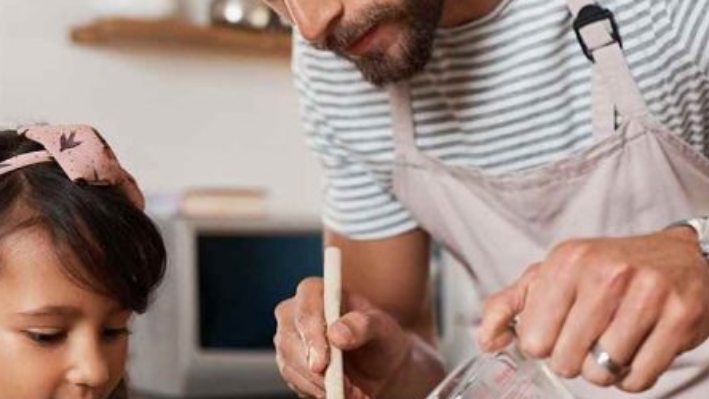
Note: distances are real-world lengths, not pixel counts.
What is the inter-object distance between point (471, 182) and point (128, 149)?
1.28m

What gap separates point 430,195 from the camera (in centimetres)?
159

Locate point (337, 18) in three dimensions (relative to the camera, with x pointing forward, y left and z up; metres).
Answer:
(1.32, 0.01, 0.16)

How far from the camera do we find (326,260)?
46.8 inches

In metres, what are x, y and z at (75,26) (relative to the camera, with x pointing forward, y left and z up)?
(2.63, 0.50, 0.31)

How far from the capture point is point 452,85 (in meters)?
1.53

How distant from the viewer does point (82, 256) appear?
1.31 meters

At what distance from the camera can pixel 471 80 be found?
1.52 metres

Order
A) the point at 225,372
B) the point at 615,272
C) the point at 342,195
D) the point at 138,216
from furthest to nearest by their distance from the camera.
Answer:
the point at 225,372 → the point at 342,195 → the point at 138,216 → the point at 615,272

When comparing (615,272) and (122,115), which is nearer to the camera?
(615,272)

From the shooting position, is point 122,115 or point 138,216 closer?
point 138,216

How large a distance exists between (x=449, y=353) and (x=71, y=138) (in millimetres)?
1528

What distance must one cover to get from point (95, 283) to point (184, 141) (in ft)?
4.81

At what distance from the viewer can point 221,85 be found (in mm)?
2805

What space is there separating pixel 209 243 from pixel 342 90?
95cm

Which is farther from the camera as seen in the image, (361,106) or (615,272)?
(361,106)

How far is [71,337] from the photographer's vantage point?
4.27ft

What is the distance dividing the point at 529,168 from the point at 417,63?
0.20m

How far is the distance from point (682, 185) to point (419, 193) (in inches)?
11.9

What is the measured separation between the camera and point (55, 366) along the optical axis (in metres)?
1.28

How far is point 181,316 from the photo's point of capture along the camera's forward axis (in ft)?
8.09

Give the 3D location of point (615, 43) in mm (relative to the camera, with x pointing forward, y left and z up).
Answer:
(1404, -258, 154)

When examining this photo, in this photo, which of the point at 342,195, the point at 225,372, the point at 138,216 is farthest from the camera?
the point at 225,372
